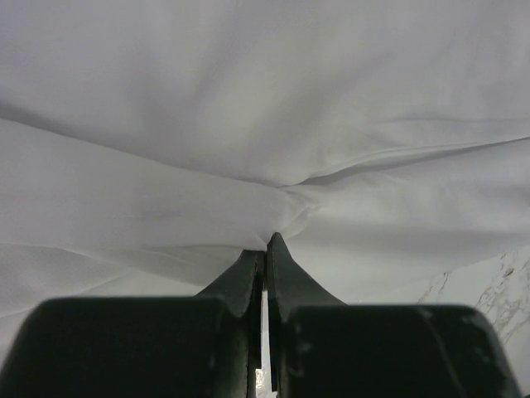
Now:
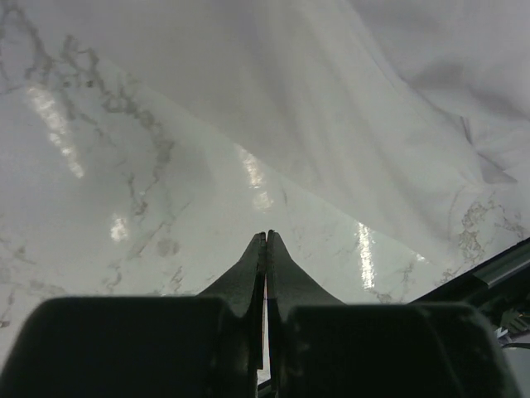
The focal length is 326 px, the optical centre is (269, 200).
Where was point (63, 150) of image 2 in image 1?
hidden
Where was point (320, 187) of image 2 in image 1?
hidden
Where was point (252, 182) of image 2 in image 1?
hidden
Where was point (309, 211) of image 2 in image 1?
hidden
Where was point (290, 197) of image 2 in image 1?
hidden
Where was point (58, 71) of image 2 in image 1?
hidden
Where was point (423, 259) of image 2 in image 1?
out of view
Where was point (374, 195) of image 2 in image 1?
hidden
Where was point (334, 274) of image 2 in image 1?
out of view
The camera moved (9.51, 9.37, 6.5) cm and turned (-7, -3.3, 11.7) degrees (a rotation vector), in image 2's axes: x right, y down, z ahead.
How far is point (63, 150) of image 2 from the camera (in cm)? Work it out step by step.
Same point in image 1: hidden, so can't triangulate
Depth ≈ 15.1 cm
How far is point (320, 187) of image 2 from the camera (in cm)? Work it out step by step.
Same point in image 1: hidden, so can't triangulate
Depth ≈ 21.6 cm
